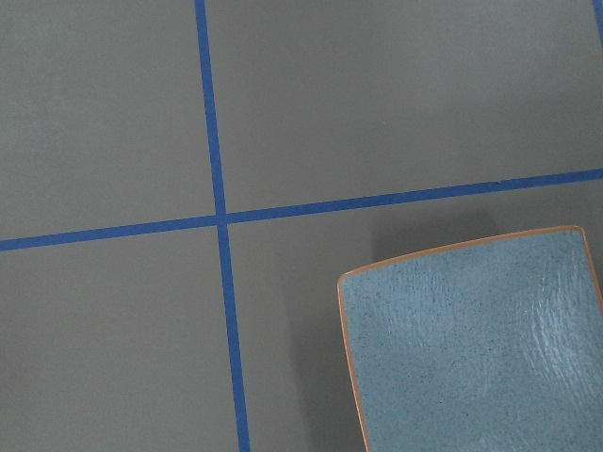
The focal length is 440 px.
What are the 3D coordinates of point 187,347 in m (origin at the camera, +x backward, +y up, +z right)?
(-0.409, -0.113, -0.107)

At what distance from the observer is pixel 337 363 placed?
406mm

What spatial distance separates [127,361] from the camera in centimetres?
40.8

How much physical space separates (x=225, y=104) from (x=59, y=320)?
0.26 metres

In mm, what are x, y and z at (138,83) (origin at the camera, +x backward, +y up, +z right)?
(-437, 144, -162)

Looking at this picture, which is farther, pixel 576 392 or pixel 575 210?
pixel 575 210

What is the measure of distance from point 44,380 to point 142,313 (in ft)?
0.36

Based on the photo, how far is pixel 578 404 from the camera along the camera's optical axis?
34.8cm

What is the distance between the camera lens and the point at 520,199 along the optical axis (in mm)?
424

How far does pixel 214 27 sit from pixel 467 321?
0.37 metres

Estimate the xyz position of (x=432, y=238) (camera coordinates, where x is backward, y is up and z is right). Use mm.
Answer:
(-418, -10, 125)

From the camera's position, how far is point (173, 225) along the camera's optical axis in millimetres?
421

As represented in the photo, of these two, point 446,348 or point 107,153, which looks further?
point 107,153

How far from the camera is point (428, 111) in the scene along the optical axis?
0.43 m

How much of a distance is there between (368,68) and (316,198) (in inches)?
5.61

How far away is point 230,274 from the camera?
1.367ft

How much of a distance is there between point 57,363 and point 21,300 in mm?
69

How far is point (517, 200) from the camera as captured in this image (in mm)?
424

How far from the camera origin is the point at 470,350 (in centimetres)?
36.5

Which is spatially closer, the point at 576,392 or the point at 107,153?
the point at 576,392

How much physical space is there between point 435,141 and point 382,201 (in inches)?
3.15
